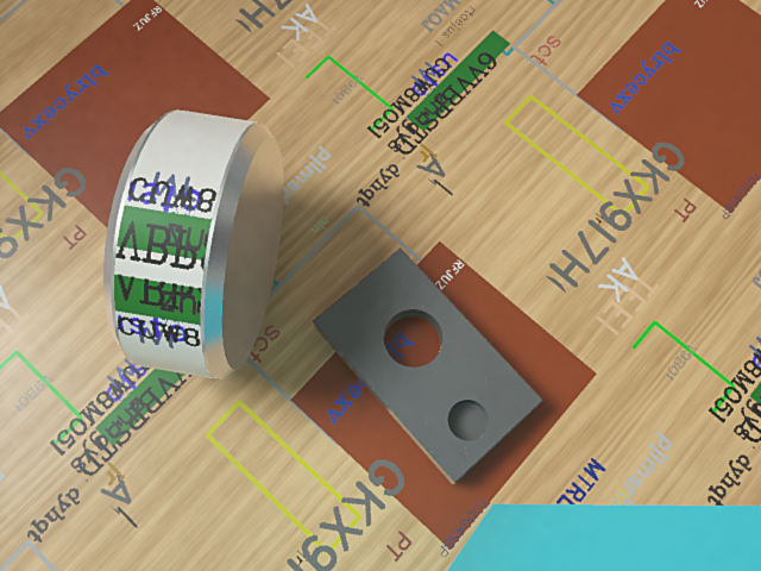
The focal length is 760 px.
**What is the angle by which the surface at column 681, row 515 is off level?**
90 degrees.

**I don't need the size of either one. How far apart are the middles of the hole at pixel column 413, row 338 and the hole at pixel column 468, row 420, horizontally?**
1.4 inches.

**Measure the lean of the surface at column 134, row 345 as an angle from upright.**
23 degrees.

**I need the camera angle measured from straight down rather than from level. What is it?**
16 degrees.

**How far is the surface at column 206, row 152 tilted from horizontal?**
22 degrees.

